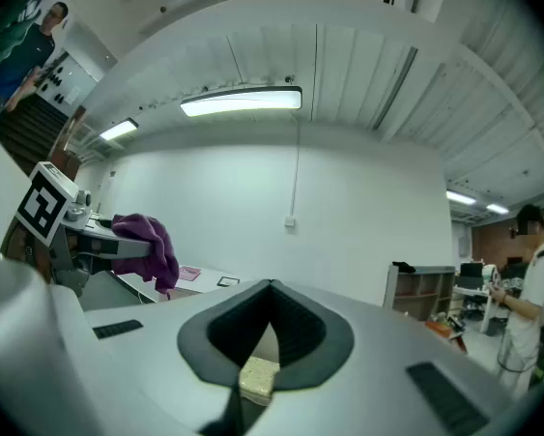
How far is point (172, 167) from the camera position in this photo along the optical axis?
170.7 centimetres

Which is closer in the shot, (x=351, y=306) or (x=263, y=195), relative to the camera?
(x=351, y=306)

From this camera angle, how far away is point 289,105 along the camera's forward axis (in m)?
1.013

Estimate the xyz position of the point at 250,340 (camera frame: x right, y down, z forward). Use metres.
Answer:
(-0.014, 0.084, 0.084)

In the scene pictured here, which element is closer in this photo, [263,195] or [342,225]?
[342,225]

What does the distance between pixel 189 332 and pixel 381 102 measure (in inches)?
75.90

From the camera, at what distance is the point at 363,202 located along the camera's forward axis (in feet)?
4.092

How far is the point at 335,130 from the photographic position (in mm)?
1432

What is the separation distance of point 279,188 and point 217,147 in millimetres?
977

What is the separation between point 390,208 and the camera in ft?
3.911

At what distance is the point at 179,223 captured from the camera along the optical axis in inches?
59.58

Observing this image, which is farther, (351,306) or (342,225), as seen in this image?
(342,225)

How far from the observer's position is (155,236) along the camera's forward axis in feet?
0.559

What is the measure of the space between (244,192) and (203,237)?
2.079ft

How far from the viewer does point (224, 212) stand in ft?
4.740

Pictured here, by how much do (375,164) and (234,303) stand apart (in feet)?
5.723

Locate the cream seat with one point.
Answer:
(259, 377)

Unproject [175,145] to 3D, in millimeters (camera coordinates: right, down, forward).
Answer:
(-1441, -1072, 1794)
